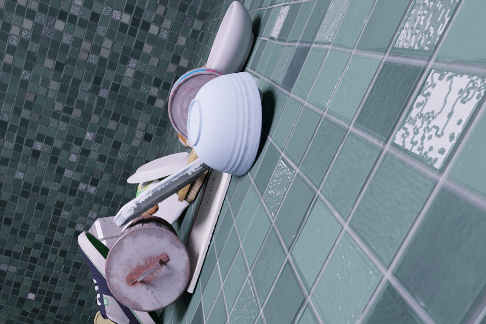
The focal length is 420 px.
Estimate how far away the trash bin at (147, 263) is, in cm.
72.3
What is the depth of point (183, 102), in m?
0.727
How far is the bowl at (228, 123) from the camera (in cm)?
60.6
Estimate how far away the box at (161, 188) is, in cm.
73.3
